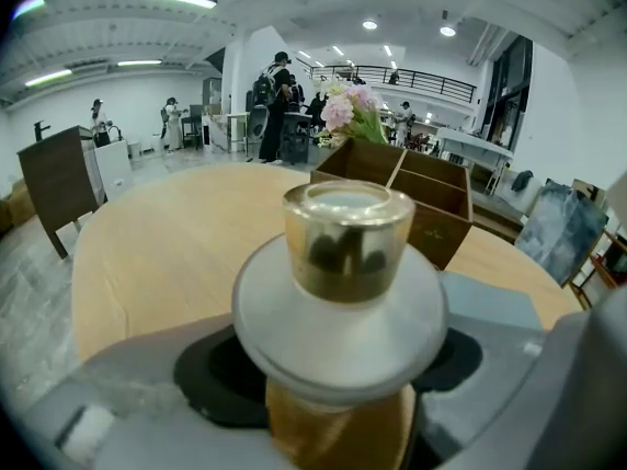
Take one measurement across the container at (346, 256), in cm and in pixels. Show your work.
Physical size ~ 5.3 cm
Edges: (285, 228), (403, 252)
Apparent size = sqrt((403 - 285)**2 + (252 - 228)**2) = 120 px
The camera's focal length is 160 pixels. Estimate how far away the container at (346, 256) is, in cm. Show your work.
Distance = focal length * physical size / apparent size = 160 * 5.3 / 120 = 7.1 cm
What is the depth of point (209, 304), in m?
0.108
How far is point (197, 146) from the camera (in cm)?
336.0
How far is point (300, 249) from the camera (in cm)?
6.9
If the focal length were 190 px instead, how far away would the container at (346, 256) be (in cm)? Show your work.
Distance = focal length * physical size / apparent size = 190 * 5.3 / 120 = 8.4 cm
